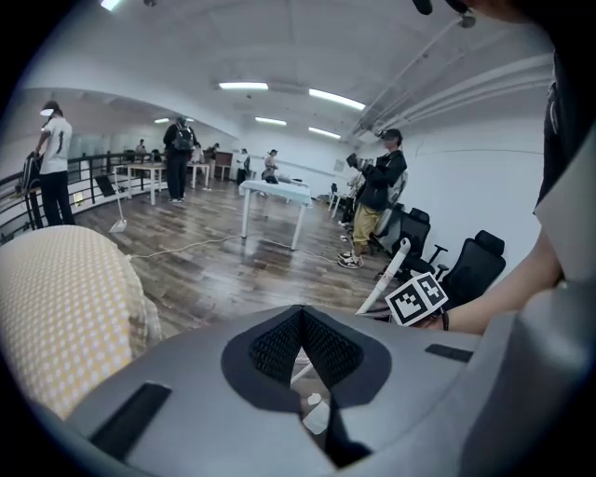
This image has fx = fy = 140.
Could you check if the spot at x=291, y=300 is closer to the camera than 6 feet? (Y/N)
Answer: Y
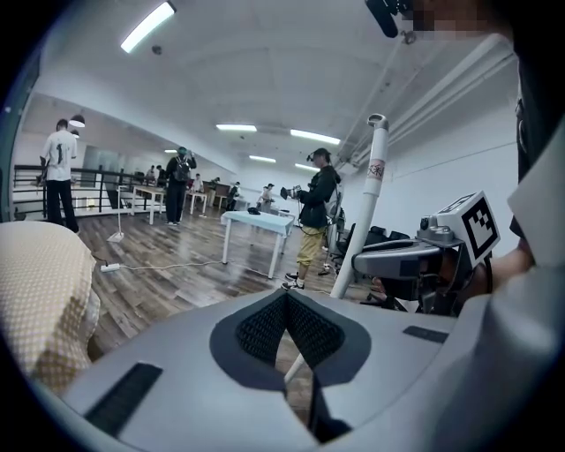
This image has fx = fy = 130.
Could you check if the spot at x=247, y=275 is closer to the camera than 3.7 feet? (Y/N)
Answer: N
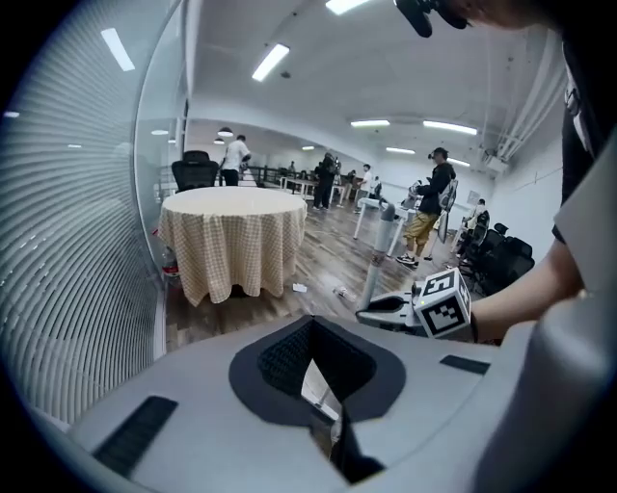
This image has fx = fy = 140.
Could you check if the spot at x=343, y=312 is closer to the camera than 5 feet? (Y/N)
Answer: Y
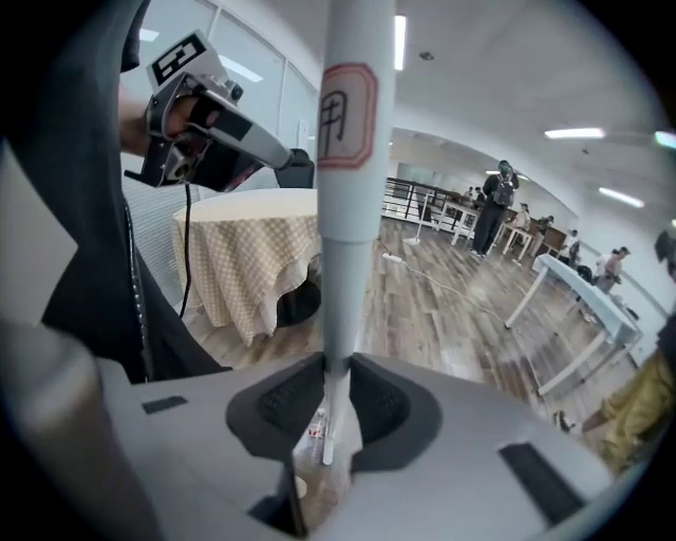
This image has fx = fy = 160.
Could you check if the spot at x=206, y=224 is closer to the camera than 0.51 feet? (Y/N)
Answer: N
